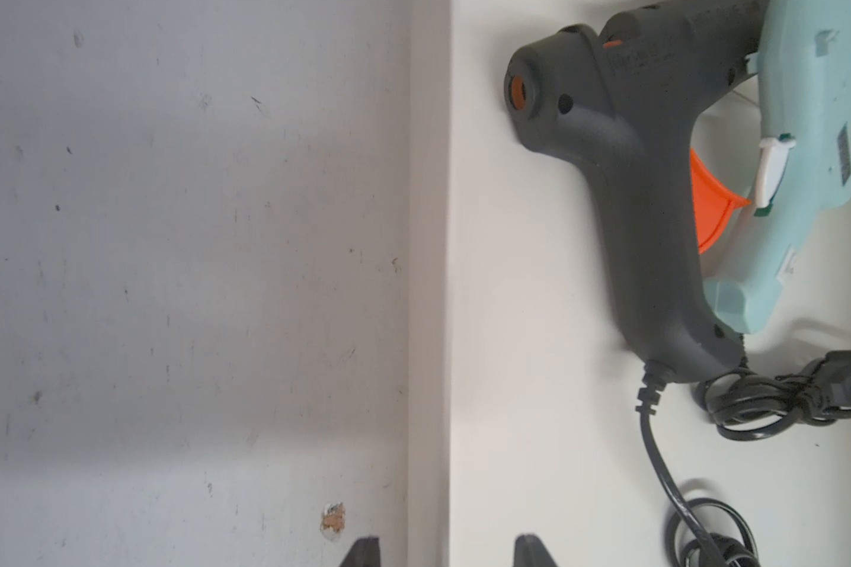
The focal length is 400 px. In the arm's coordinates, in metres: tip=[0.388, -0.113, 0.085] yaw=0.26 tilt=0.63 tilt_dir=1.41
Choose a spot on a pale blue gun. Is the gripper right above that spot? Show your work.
Pale blue gun: pixel (806, 61)
Spot straight below the gripper: (363, 460)
Gap right in the picture ≈ 0.159 m
Gap up in the picture ≈ 0.142 m
Picture right, in the arm's axes = (cos(yaw), sin(yaw)) = (cos(0.26), sin(0.26)) = (0.966, 0.257)
Picture up, in the arm's axes = (-sin(yaw), cos(yaw)) = (-0.257, 0.966)
Move = gap right × picture right + gap up × picture up = 0.159 × (0.966, 0.257) + 0.142 × (-0.257, 0.966) = (0.117, 0.178) m
Target = tip + move = (0.388, -0.113) + (0.117, 0.178) = (0.505, 0.065) m
Length of the move = √(0.117² + 0.178²) = 0.213 m
Lined up (within 0.02 m)? 0.213 ≥ 0.02, so no
